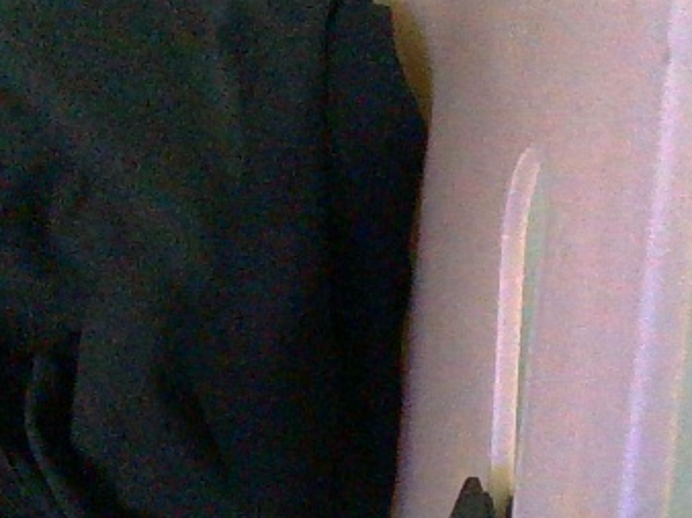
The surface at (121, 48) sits 0.188 metres from the camera.
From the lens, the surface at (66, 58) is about 0.189 metres away.
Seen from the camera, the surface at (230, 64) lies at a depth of 0.182 metres.
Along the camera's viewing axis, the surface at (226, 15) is 0.185 metres out.
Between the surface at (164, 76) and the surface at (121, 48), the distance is 0.012 metres.
